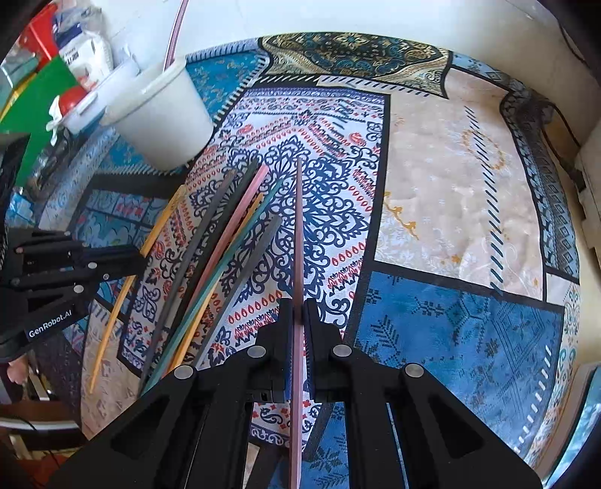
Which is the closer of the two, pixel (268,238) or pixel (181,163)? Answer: pixel (268,238)
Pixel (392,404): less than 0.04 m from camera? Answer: no
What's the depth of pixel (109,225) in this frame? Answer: about 0.202 m
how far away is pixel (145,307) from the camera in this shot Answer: about 0.159 m
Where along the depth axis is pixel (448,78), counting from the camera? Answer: about 0.188 m
